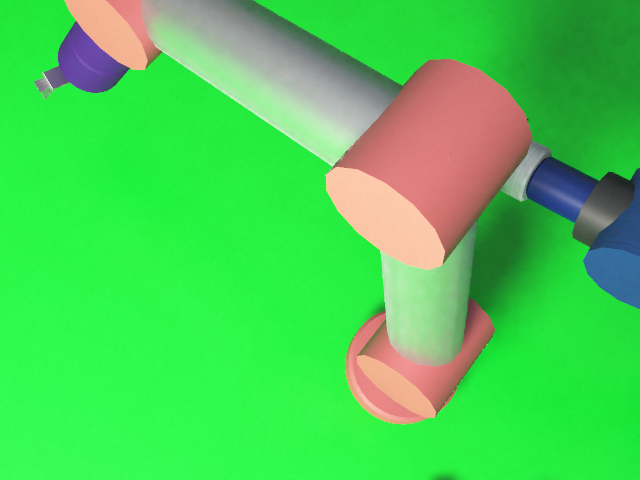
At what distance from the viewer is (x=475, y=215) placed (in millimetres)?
615

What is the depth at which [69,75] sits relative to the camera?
0.952 m

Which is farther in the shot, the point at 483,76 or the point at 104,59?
the point at 104,59

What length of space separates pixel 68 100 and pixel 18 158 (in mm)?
100

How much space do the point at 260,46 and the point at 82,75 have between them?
12.77 inches

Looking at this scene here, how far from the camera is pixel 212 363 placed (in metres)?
1.045

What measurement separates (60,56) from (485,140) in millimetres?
547

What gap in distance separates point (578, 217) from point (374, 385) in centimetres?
31.7

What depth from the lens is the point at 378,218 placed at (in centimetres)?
62.4

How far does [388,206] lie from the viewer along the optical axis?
59.8cm

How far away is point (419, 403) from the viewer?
92.1cm

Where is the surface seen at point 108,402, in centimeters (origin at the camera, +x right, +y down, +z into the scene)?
(-24.6, 18.9, 101.5)

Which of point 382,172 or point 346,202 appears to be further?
point 346,202

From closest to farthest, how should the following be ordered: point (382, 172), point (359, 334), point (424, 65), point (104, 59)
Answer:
1. point (382, 172)
2. point (424, 65)
3. point (104, 59)
4. point (359, 334)

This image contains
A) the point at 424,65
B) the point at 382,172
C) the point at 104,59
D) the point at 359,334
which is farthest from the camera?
the point at 359,334

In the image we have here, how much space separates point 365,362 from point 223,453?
214 mm

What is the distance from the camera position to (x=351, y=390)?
1049mm

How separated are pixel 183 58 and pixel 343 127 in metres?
0.194

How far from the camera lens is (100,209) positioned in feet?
3.569

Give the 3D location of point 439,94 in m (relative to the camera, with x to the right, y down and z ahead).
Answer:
(0.083, -0.101, 0.606)

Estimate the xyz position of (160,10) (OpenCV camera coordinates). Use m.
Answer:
(-0.138, -0.198, 0.755)

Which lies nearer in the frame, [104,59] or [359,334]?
[104,59]

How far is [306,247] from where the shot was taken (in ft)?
3.632
